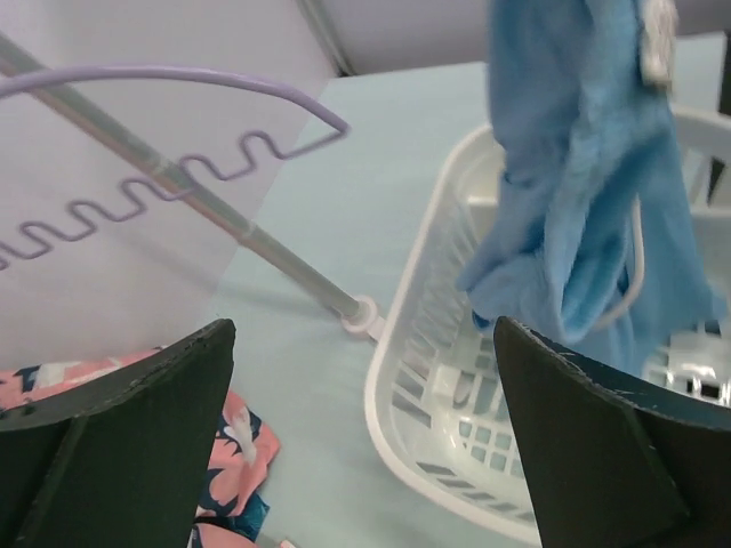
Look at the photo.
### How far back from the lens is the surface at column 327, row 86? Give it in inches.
Approximately 37.6 in.

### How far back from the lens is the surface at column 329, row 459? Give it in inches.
Approximately 21.8 in.

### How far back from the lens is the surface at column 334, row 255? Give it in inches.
Approximately 28.0 in.

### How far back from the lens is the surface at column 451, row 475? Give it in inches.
Approximately 17.0 in.

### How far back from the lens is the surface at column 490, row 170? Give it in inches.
Approximately 20.5 in.

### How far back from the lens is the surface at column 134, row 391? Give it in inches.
Approximately 3.4 in.

